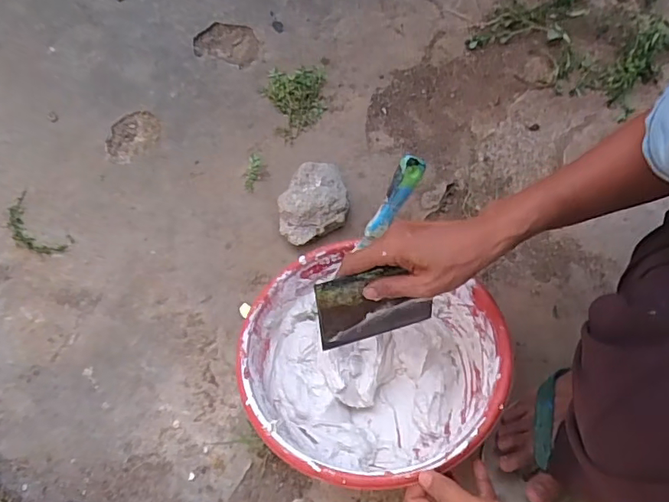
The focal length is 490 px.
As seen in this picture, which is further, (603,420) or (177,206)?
(177,206)

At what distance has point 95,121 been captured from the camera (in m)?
0.754

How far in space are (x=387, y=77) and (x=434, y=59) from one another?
8.9cm

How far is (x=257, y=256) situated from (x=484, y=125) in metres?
0.389

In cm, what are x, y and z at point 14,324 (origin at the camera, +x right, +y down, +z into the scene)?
(-40.3, 9.2, 61.7)

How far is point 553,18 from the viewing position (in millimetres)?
799

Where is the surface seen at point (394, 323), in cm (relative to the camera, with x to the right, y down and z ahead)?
(6.0, 7.2, 48.9)

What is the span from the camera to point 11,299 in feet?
2.073

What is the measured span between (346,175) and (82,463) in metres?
0.478

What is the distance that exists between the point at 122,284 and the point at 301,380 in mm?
281

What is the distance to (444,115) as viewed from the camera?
74.4 cm

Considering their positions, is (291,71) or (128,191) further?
(291,71)

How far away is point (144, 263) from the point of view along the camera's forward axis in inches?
25.32

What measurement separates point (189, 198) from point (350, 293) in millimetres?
348

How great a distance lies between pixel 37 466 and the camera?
1.762 ft

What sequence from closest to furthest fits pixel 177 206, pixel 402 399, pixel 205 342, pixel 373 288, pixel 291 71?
pixel 373 288 → pixel 402 399 → pixel 205 342 → pixel 177 206 → pixel 291 71

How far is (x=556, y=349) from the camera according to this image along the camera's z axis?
57.4cm

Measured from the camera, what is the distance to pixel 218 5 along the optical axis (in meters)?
0.854

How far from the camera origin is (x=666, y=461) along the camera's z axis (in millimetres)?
173

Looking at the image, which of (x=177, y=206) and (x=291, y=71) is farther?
(x=291, y=71)

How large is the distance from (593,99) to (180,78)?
0.642 meters

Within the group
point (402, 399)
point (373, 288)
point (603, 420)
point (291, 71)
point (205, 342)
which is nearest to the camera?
point (603, 420)

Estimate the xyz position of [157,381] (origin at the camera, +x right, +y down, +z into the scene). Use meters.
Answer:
(-0.208, 0.153, 0.575)
